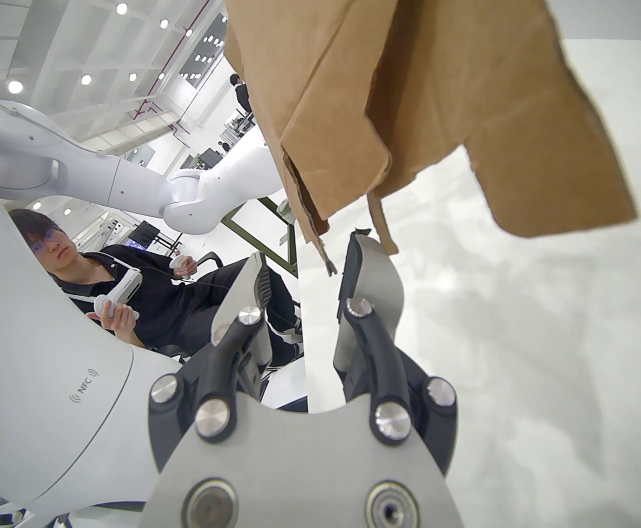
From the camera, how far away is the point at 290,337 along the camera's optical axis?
47.72 inches

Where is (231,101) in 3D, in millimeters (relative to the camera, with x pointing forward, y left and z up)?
(5525, 1756, 3654)

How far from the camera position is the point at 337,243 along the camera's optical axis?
478 mm

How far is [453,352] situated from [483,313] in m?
0.047

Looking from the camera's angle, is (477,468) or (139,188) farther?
(139,188)

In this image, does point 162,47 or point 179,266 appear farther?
point 162,47

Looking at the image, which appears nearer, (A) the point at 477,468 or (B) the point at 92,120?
(A) the point at 477,468

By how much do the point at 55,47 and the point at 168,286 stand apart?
5.048 meters

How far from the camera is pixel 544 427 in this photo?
14.7cm

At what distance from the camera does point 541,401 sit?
0.510 feet

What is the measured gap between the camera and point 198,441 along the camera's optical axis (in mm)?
54

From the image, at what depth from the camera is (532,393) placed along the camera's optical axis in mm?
162

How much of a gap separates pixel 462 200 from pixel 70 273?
1153 millimetres

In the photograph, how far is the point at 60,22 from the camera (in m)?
2.917

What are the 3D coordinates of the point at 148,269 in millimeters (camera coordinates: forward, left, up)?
(1004, 659, -54)

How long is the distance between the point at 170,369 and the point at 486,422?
39.8cm

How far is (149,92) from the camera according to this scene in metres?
5.534

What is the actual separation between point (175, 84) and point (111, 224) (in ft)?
11.891

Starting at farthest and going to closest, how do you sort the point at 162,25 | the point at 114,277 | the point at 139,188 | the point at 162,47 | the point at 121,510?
1. the point at 162,47
2. the point at 162,25
3. the point at 114,277
4. the point at 139,188
5. the point at 121,510

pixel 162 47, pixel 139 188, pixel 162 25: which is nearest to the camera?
pixel 139 188

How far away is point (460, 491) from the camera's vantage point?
162 mm

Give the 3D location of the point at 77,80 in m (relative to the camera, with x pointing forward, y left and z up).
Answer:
(4.018, 4.147, 3.232)

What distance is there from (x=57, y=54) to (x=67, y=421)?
18.935 ft
